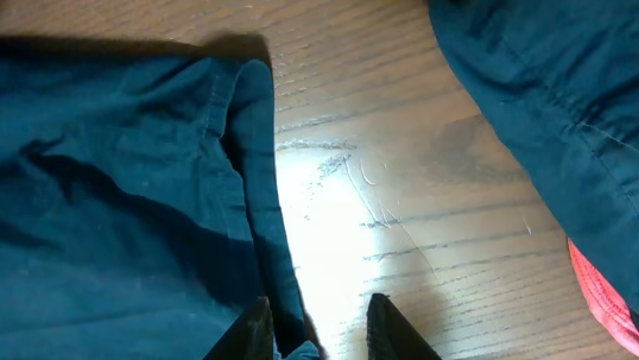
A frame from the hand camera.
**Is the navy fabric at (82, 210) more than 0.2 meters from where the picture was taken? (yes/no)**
Yes.

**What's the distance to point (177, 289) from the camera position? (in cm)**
25.1 centimeters.

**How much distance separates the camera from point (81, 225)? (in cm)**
24.3 centimeters.

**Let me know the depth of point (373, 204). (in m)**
0.229 meters.

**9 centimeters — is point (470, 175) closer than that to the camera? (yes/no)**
No.

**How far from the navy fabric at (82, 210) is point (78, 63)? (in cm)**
9.0 centimeters.

